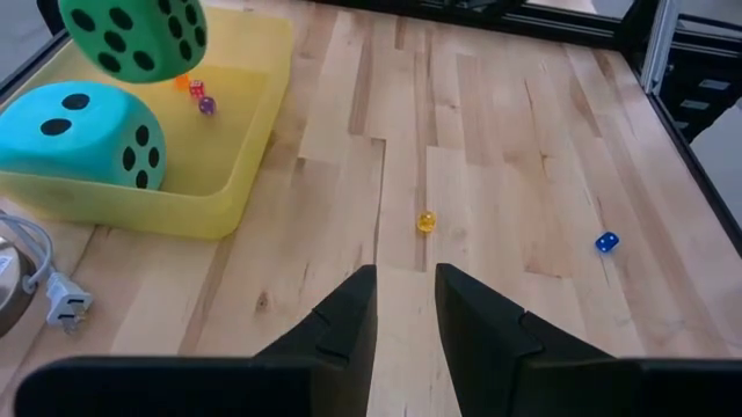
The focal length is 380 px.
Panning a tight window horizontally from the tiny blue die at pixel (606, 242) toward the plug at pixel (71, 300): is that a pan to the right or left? Left.
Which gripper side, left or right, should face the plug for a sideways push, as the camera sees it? Left.
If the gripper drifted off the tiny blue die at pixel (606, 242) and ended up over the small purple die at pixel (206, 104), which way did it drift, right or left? Left.
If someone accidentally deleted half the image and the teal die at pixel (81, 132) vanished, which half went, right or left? Left.
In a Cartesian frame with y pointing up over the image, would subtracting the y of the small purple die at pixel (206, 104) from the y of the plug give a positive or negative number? Negative.
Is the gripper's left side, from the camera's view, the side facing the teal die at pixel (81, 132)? Yes.
